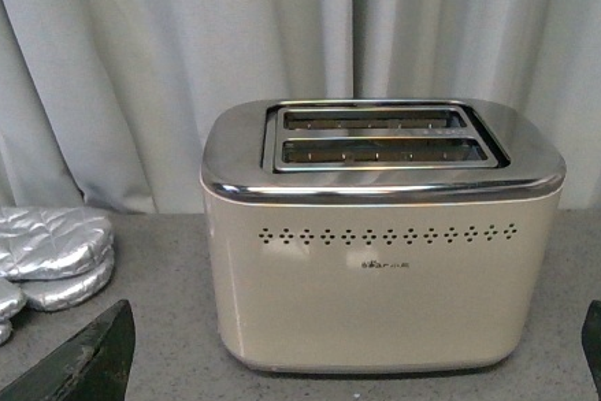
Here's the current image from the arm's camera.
* **gripper lateral delta to the toaster near (379,226):** 0.040m to the right.
* **fingertips to the toaster near (379,226) along approach axis:** 0.214m.
